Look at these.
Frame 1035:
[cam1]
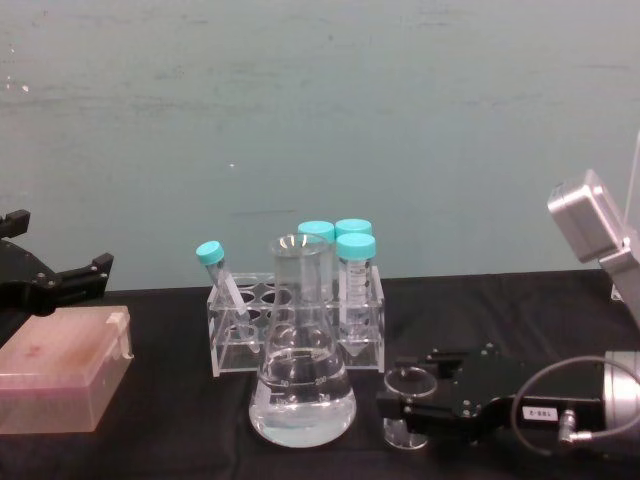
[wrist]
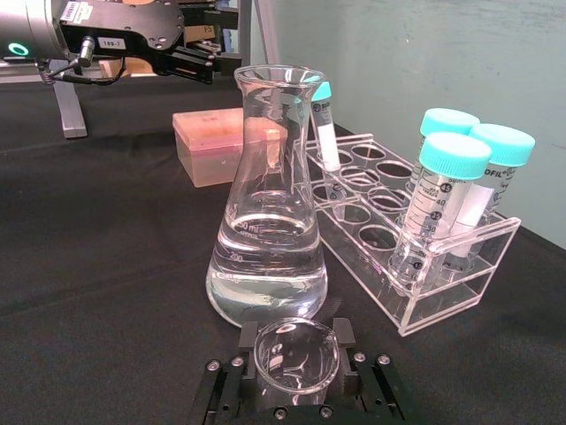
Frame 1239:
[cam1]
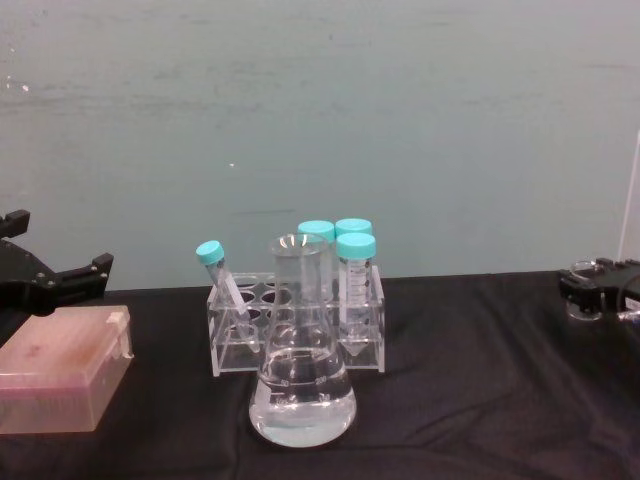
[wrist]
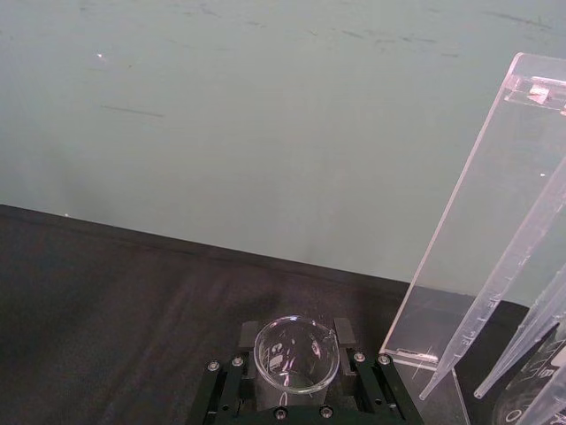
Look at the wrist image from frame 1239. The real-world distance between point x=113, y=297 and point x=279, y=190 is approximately 46.8 cm.
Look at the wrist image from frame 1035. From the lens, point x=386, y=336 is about 22.8 cm away.
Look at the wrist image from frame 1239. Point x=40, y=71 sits 61.4 cm from the camera.
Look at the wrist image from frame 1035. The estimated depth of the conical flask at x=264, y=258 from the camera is 20.3 cm.
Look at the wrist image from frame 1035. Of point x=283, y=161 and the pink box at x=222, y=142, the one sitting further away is the pink box at x=222, y=142.
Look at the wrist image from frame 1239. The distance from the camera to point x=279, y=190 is 68.7 cm.
